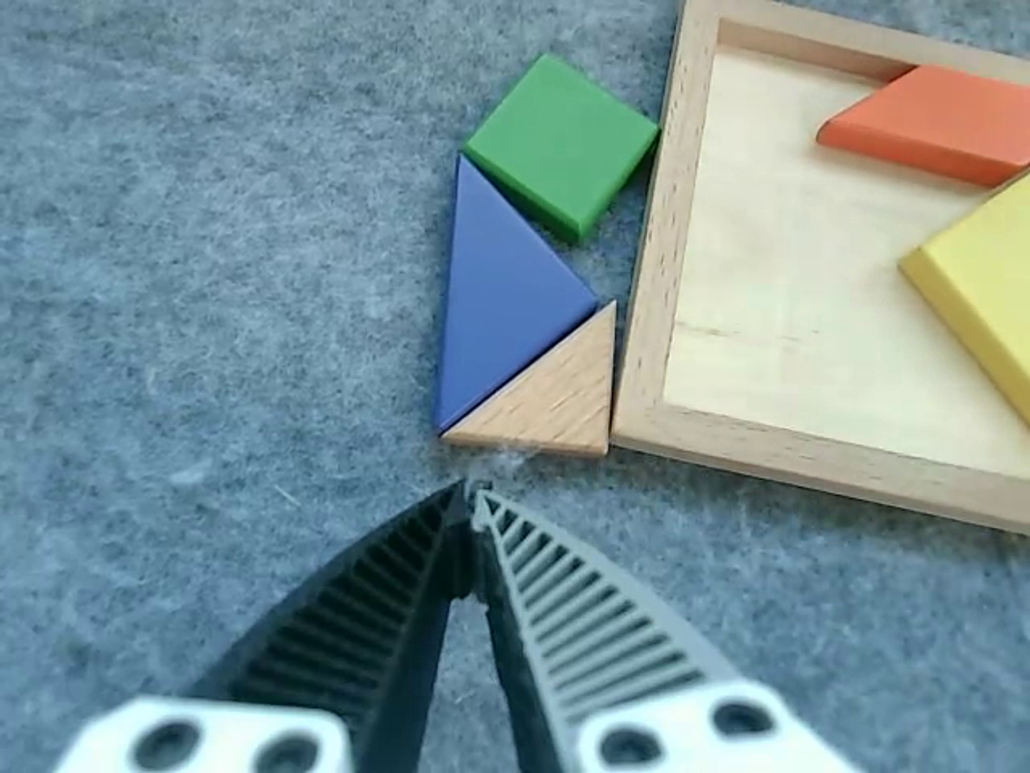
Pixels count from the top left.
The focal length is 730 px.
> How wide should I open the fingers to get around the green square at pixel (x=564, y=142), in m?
0.032 m
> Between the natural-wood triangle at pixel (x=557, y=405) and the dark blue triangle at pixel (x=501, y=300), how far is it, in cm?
2.5 cm
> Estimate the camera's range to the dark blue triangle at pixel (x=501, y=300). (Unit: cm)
15.2 cm
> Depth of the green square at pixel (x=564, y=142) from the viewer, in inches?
6.3 in
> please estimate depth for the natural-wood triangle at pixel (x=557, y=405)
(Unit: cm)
14.6 cm
